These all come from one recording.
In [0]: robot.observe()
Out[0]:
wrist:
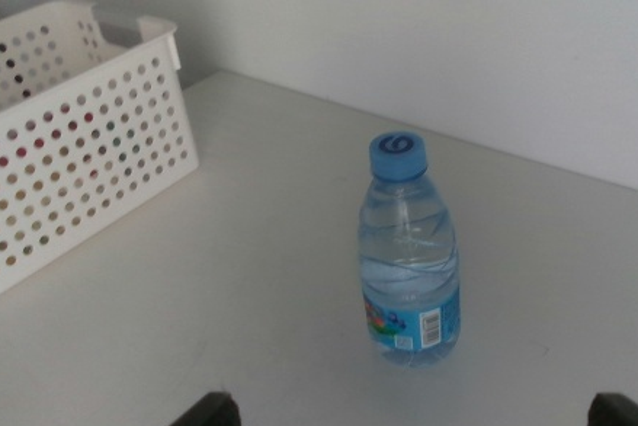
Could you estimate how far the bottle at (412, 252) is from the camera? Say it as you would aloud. Thirty-eight centimetres.
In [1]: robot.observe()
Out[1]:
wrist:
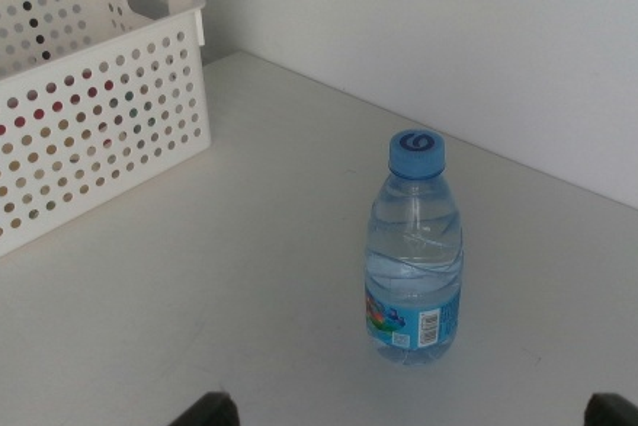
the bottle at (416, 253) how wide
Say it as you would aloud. Six centimetres.
